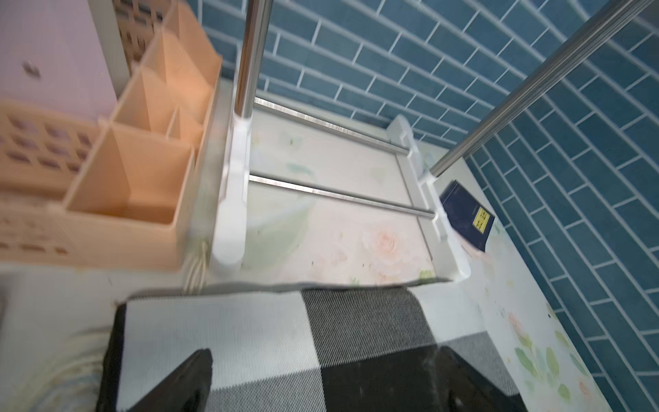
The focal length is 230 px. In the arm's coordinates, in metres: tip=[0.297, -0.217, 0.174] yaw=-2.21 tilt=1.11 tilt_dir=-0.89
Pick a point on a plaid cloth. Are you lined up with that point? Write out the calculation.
Plaid cloth: at (314, 349)
Where the gripper would land if lowered straight down: (245, 368)
Gap right in the picture ≈ 0.068 m
Gap up in the picture ≈ 0.018 m
Picture right, in the arm's axes = (cos(yaw), sin(yaw)) = (cos(-2.21), sin(-2.21)) = (-0.597, -0.803)
Picture up, in the arm's axes = (-sin(yaw), cos(yaw)) = (0.803, -0.597)
Move = gap right × picture right + gap up × picture up = 0.068 × (-0.597, -0.803) + 0.018 × (0.803, -0.597) = (-0.026, -0.065) m
Target = tip + move = (0.297, -0.217) + (-0.026, -0.065) = (0.271, -0.282) m
Distance to move = √((-0.026)² + (-0.065)²) = 0.070 m
Lined up (within 0.02 m)? 0.070 ≥ 0.02, so no
